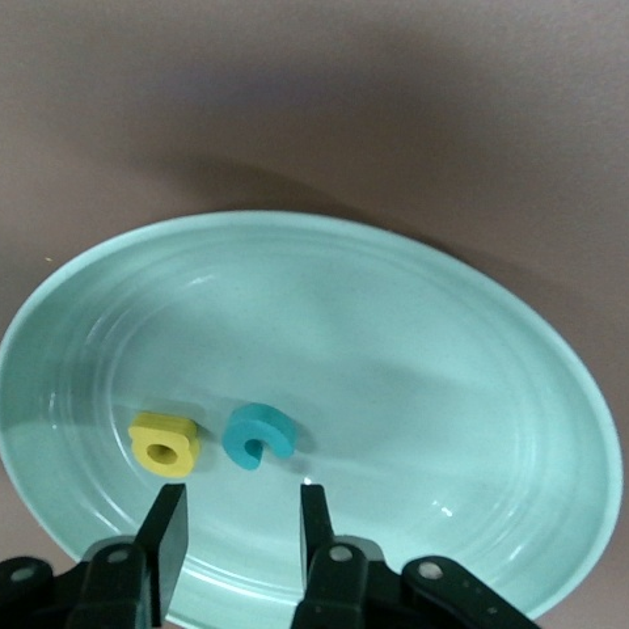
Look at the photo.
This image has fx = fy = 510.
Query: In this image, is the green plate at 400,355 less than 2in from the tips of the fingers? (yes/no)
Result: no
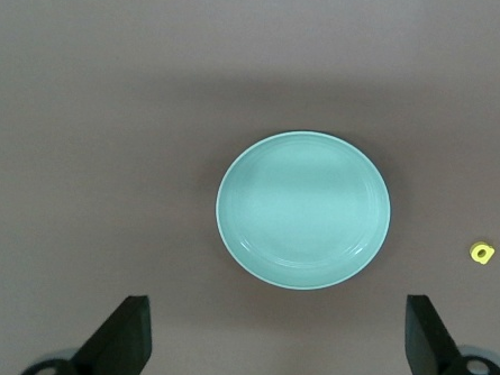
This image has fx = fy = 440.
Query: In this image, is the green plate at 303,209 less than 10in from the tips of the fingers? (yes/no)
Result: no
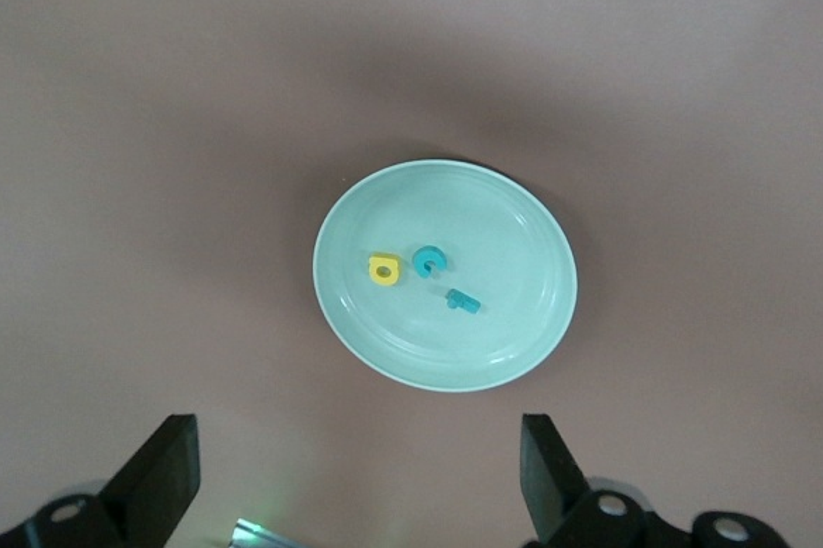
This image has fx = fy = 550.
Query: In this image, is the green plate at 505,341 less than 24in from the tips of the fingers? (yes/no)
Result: yes
